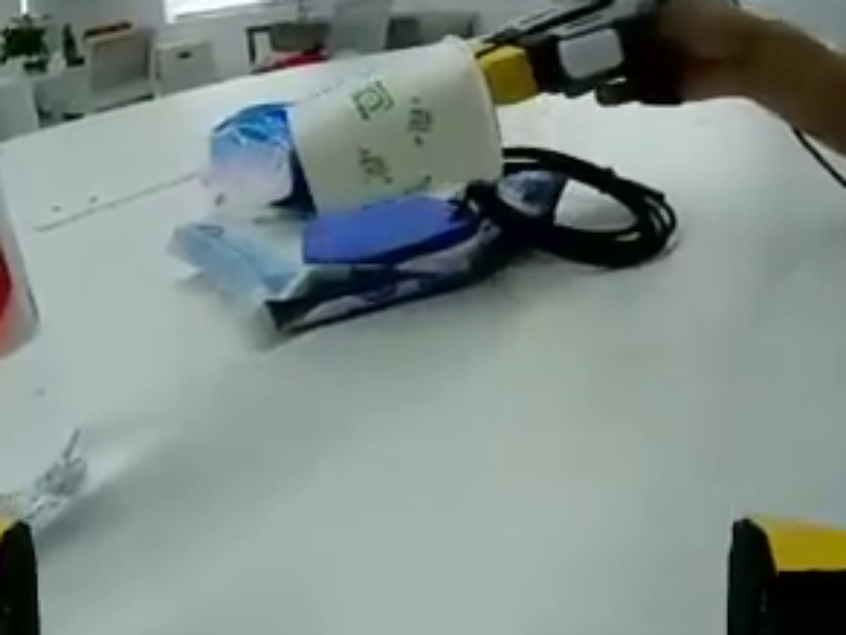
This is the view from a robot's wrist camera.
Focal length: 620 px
Query: will need to grip the paper cup, how wide is it
Result: 6 cm.
Query: How much length does the paper cup have?
Result: 8 cm.
Query: Looking at this photo, what's the depth of the paper cup?
Result: 25 cm.
